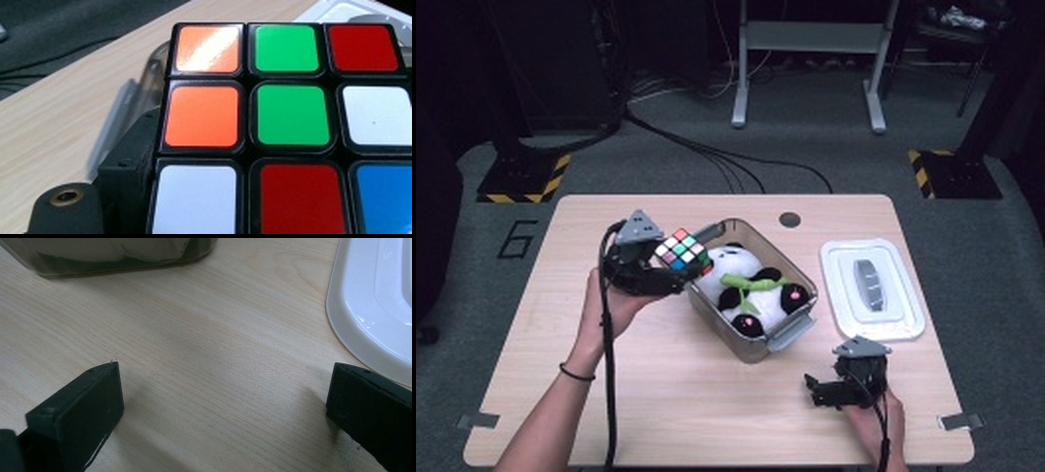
The depth at the point at <133, 69> is 0.46m.
A straight line from the point at <60, 109> to the point at <303, 9> would be 0.36m long.
Between the point at <303, 9> and the point at <71, 9>, the lens is nearest to the point at <303, 9>.
